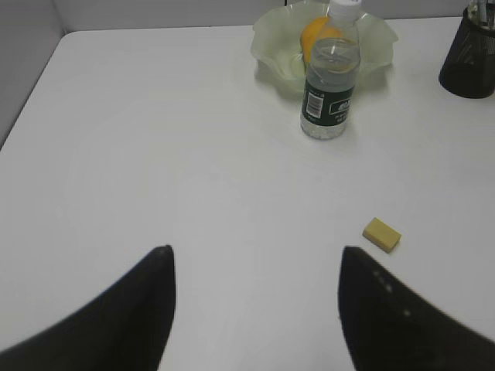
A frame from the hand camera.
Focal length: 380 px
Give the straight-line distance between the yellow eraser at x=377, y=231 and the tool tip. [cm]
=> approx 29.3 cm
Lining up with the bottle at x=332, y=69 — what's the left/right and up/down move for the gripper in cm?
=> Jog 8.8 cm to the right and 3.1 cm up.
How far forward along the tool axis does the bottle at x=332, y=69 sit relative to the gripper's fingertips in cm?
=> 32.8 cm forward.
